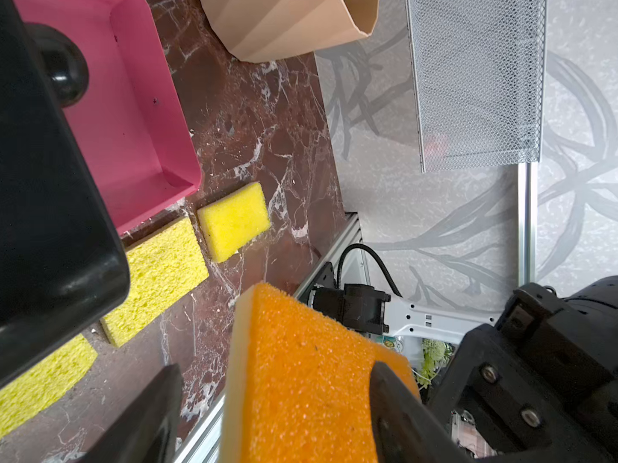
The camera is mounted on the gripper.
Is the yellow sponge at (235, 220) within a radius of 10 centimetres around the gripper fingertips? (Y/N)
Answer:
N
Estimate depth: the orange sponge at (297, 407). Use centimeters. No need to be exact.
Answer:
10 centimetres
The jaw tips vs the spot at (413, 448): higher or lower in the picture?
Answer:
Higher
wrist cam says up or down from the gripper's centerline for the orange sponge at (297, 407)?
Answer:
Down
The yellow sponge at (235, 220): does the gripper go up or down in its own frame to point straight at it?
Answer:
Down
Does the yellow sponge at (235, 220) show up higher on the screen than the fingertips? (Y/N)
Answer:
Y
